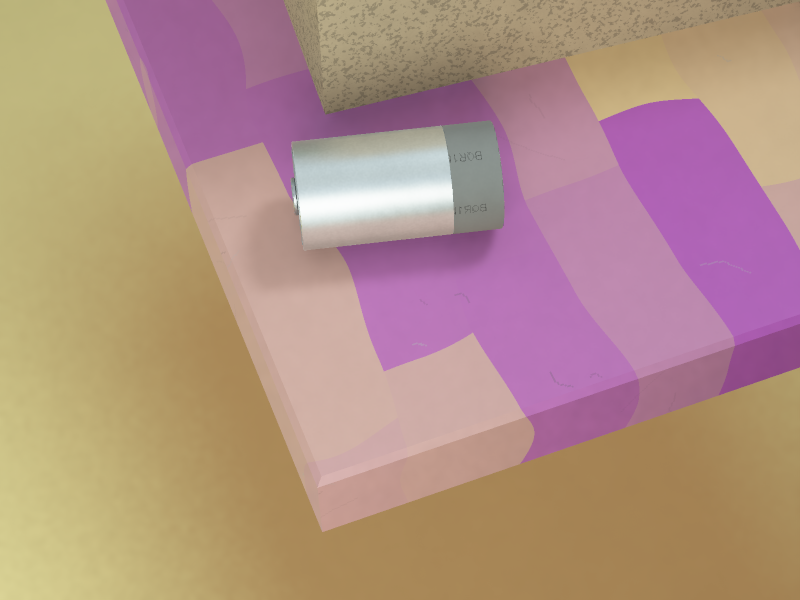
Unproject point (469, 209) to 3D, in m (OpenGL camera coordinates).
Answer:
(0.021, 0.027, -0.576)

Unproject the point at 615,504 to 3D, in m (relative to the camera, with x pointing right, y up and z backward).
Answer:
(0.157, -0.149, -1.415)

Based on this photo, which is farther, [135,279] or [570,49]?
[135,279]

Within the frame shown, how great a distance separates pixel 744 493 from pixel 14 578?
53.1 cm

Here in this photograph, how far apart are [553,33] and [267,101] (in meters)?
0.095

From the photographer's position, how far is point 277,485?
1.430 metres

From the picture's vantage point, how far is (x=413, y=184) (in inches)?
22.51

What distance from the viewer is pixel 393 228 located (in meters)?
0.578

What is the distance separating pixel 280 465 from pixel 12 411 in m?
0.211

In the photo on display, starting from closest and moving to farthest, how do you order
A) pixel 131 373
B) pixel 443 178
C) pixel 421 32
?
pixel 443 178 → pixel 421 32 → pixel 131 373

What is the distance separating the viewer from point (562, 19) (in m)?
0.624

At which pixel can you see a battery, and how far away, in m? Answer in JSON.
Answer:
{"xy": [397, 185], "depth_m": 0.571}

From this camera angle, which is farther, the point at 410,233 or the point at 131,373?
the point at 131,373

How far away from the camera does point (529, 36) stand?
0.626 m

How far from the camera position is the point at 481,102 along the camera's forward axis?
628mm

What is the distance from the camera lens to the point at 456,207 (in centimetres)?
57.5

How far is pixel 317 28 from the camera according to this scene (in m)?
0.596

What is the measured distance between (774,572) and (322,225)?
34.79 inches
